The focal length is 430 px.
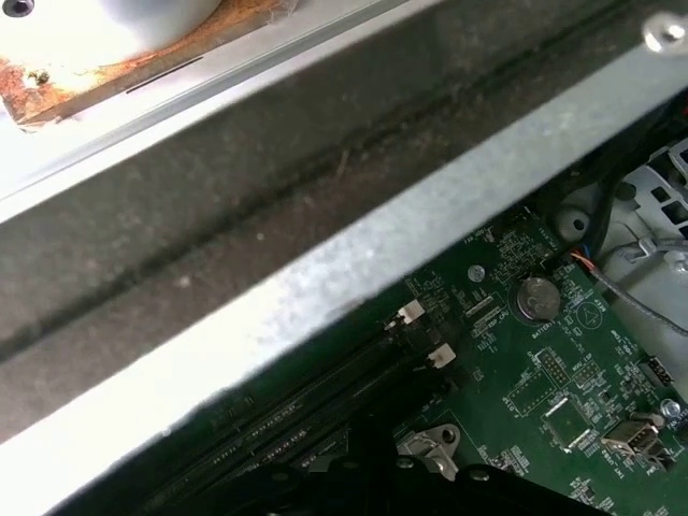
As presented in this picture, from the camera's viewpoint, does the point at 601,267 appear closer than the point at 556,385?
No

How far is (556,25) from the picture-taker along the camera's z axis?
3.8 cm

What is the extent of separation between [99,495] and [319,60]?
0.180 m

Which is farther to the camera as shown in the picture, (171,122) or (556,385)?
(171,122)

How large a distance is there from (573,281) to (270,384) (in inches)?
5.64

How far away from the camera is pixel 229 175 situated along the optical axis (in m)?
0.031

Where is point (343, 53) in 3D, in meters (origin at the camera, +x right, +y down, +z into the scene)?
(0.000, -0.017, 0.034)

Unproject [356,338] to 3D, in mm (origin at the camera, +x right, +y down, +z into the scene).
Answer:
(5, 31, 178)

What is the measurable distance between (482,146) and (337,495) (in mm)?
82

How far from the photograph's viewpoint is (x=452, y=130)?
36 millimetres

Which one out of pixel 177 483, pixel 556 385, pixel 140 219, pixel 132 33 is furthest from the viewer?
pixel 132 33

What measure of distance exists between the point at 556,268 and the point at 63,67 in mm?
259

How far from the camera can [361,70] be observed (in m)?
0.034

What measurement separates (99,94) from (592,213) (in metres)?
0.261

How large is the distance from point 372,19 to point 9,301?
0.859 feet

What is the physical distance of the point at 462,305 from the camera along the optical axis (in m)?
0.187

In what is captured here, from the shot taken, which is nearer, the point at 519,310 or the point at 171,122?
the point at 519,310

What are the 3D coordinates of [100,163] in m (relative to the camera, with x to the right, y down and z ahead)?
(-0.122, -0.049, 0.210)

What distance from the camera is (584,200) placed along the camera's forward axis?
0.223m

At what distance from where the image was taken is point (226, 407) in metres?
0.167

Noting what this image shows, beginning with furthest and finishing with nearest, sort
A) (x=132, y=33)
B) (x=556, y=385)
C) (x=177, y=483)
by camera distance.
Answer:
1. (x=132, y=33)
2. (x=556, y=385)
3. (x=177, y=483)

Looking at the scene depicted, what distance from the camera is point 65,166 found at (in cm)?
20.7

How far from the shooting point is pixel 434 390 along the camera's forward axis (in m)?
0.170
